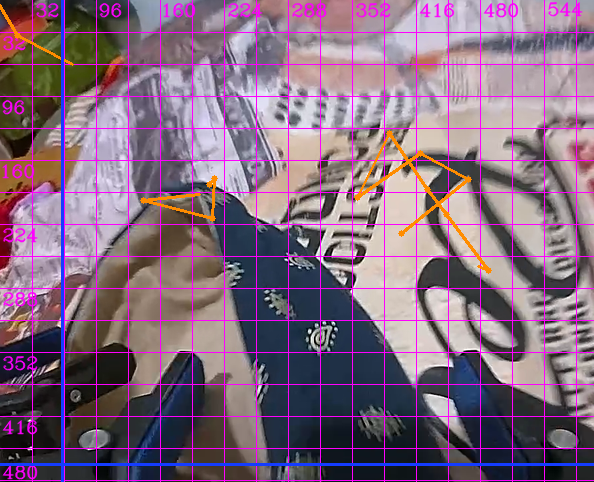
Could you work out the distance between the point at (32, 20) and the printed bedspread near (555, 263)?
154.6 centimeters
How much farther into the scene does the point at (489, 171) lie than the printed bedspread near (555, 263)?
3.9 centimeters
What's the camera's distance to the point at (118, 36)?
137.6 centimeters
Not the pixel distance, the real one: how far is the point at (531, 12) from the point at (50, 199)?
55.9 centimeters
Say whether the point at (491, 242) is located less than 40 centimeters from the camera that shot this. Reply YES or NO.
YES
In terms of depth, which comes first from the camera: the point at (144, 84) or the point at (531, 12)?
The point at (531, 12)
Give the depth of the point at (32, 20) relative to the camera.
102.9 centimeters
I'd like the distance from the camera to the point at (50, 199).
40.8 centimeters
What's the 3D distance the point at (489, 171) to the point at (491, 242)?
5.1 centimeters
